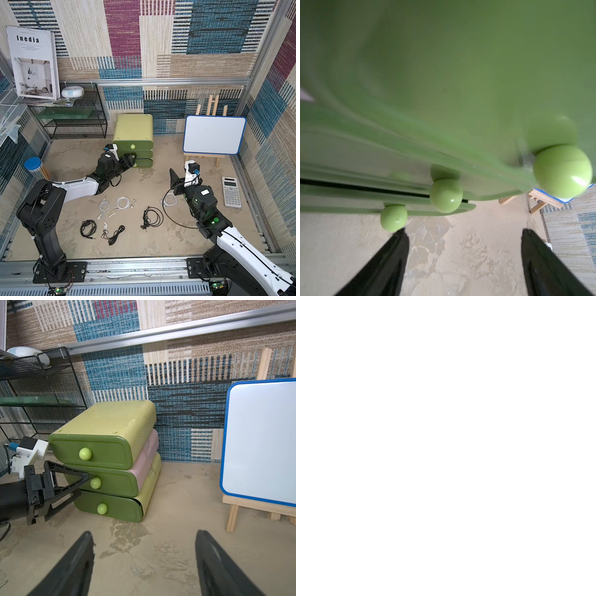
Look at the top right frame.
Relative to where the hand is now, is the bottom knob @ (393, 218) left or right? Tell me briefly.
Answer:
Left.
